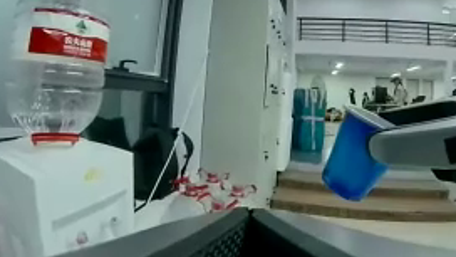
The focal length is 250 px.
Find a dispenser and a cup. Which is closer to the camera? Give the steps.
Dispenser: pixel (56, 195), depth ≈ 39.1 cm
Cup: pixel (354, 158), depth ≈ 20.7 cm
Compare the depths: 20.7 < 39.1
Closer: cup
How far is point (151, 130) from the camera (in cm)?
134.0
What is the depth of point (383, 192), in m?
2.09
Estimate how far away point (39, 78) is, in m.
0.43
